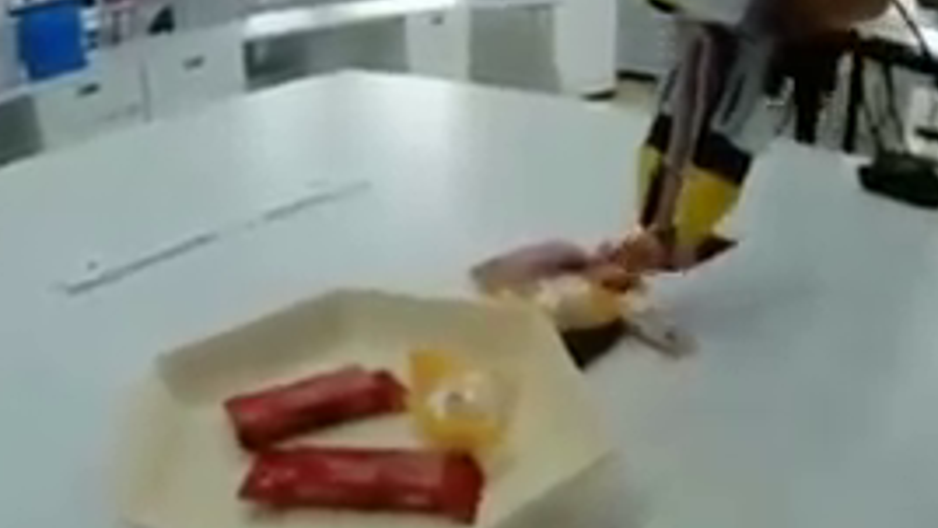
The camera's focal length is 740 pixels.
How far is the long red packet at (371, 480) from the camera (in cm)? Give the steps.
Physical span: about 9.4 cm
Opposite edges: (251, 471), (482, 489)
Span in pixels = sqrt((482 - 251)^2 + (489 - 471)^2) = 232 px
Depth = focal length * physical span / span in pixels = 740 * 9.4 / 232 = 30.0 cm
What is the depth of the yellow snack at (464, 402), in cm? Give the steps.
Physical span: about 4.5 cm
Opposite edges: (411, 402), (512, 402)
Span in pixels = 512 - 411 = 101 px
Depth = focal length * physical span / span in pixels = 740 * 4.5 / 101 = 33.0 cm
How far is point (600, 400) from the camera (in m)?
0.36
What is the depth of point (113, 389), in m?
0.38
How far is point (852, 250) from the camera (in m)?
0.53
